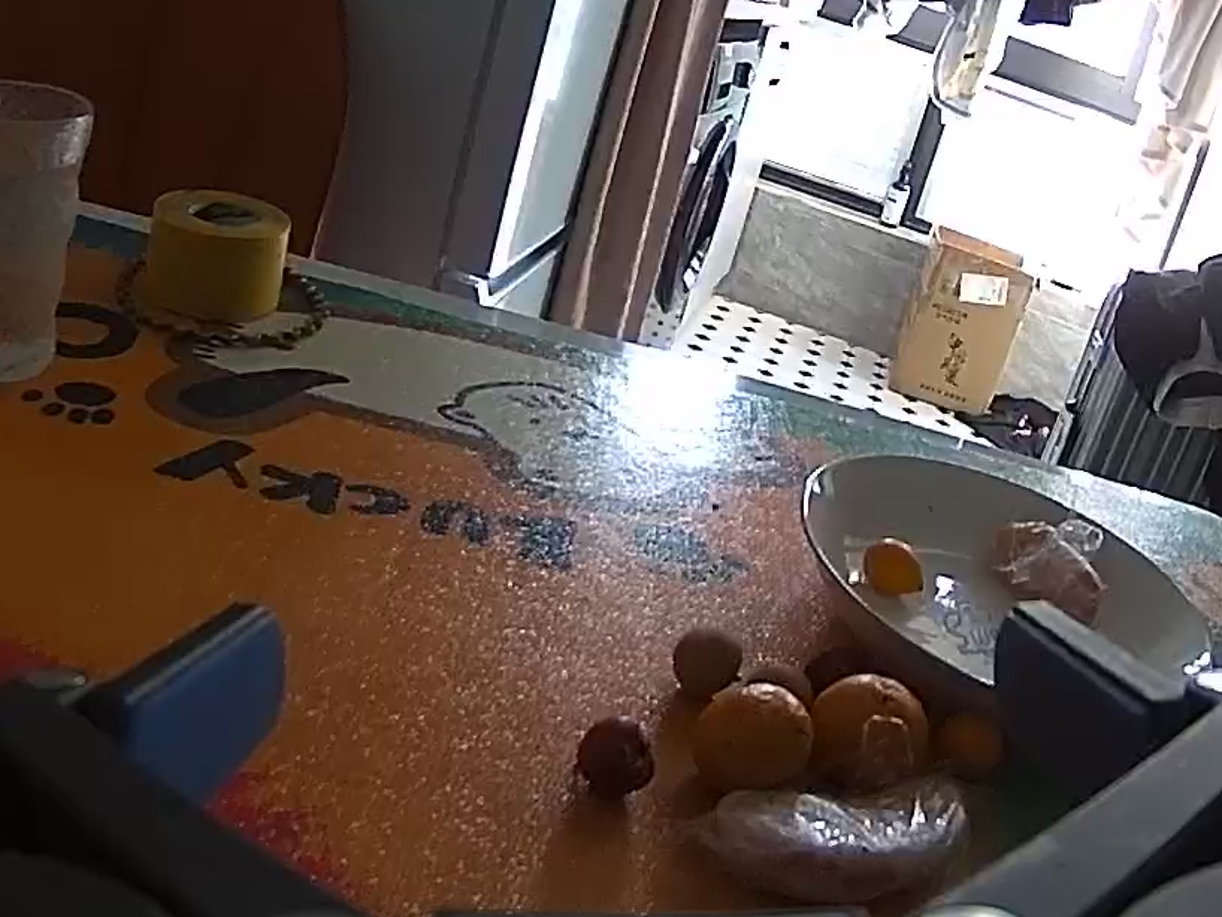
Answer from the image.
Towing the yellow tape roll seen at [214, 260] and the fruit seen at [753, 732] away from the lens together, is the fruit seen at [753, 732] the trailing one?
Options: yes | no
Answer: yes
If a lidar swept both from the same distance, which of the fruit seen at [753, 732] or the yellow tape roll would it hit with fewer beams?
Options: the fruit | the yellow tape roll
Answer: the fruit
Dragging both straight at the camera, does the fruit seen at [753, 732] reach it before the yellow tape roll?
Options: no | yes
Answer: yes
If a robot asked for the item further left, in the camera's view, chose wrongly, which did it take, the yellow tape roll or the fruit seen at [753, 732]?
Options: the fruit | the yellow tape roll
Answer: the fruit
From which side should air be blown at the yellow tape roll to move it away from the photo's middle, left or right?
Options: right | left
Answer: right
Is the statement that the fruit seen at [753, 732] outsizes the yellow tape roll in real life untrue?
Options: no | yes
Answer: yes
